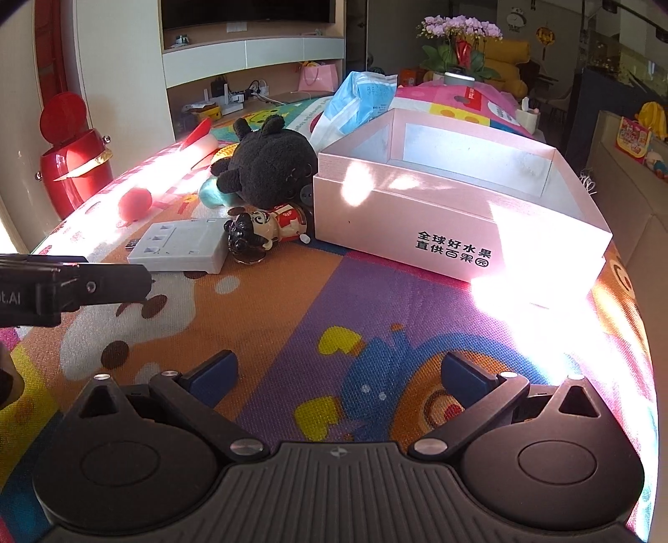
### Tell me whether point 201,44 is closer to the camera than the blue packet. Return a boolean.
False

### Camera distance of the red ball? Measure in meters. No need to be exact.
0.25

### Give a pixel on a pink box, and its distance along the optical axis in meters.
459,196, 0.17 meters

